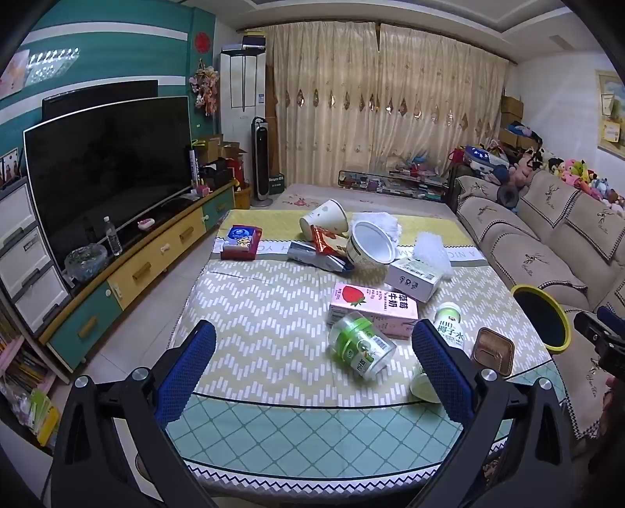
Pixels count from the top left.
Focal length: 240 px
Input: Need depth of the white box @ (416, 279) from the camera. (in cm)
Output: 30.9 cm.
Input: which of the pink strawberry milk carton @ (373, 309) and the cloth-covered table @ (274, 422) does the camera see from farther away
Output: The pink strawberry milk carton.
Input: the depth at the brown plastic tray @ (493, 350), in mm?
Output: 264 mm.
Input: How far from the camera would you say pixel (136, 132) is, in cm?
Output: 117.4 cm.
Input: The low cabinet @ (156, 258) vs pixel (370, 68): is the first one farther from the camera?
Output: No.
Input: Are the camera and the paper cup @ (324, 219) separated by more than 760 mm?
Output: No.
